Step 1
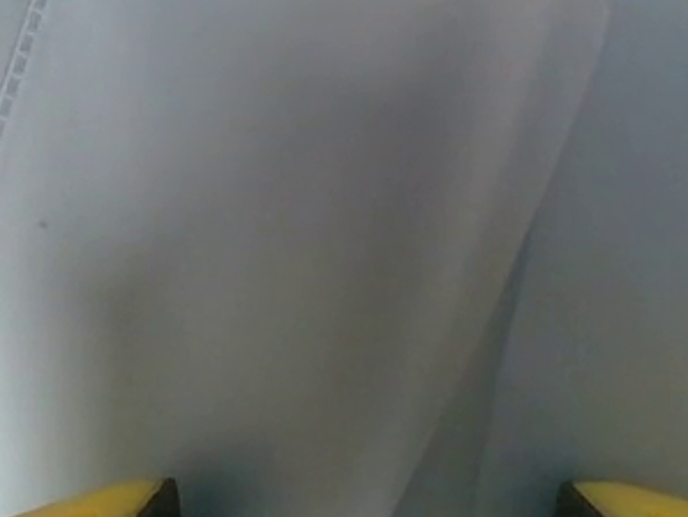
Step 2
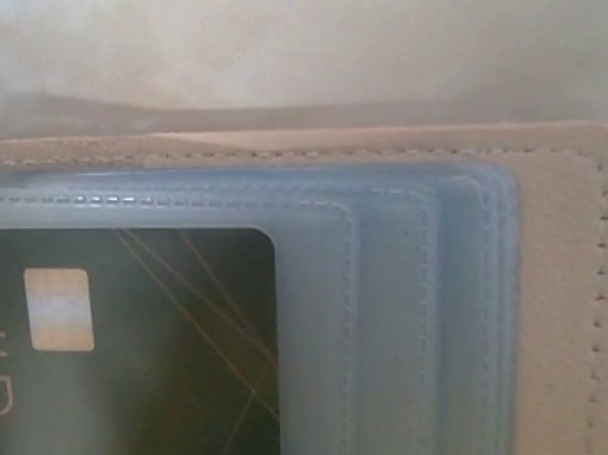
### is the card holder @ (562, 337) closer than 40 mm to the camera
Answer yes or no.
no

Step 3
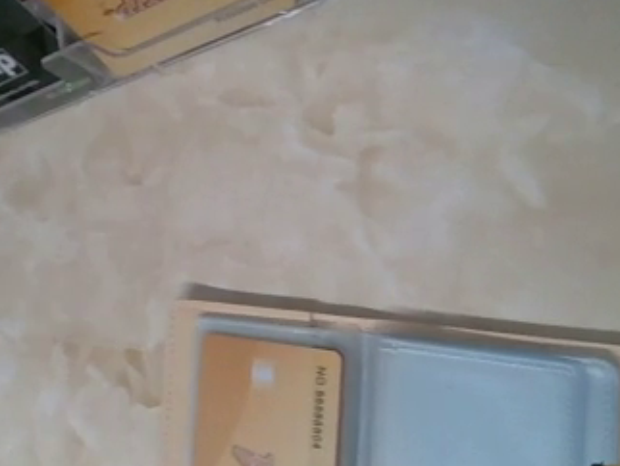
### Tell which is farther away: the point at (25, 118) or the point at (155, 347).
the point at (25, 118)

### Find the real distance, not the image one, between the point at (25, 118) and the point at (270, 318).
about 159 mm

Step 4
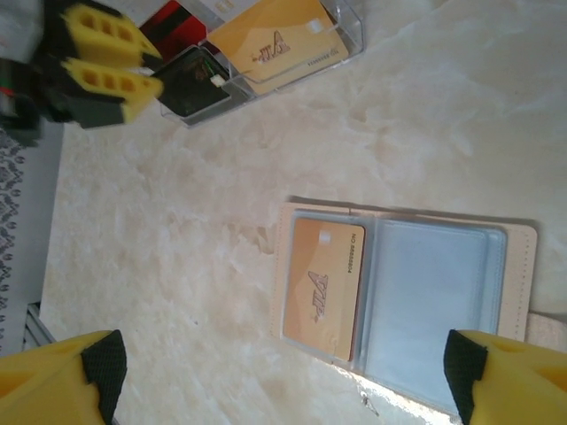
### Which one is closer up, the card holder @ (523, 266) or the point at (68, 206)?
the card holder @ (523, 266)

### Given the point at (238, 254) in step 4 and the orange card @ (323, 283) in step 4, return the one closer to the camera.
the orange card @ (323, 283) in step 4

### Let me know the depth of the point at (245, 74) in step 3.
about 270 mm

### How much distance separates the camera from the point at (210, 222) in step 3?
about 273 mm

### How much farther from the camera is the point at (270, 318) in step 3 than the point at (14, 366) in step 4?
185 mm

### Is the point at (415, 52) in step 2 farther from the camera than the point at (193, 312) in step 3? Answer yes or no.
no

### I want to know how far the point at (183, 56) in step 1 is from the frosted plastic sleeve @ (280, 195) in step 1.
about 16 mm

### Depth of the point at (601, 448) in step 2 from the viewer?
about 84 mm

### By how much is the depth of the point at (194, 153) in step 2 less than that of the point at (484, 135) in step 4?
90 mm

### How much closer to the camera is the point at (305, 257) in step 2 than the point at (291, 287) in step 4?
166 mm

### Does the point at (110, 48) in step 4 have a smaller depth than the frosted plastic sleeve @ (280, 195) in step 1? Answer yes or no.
no

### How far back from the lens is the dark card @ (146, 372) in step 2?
about 87 mm

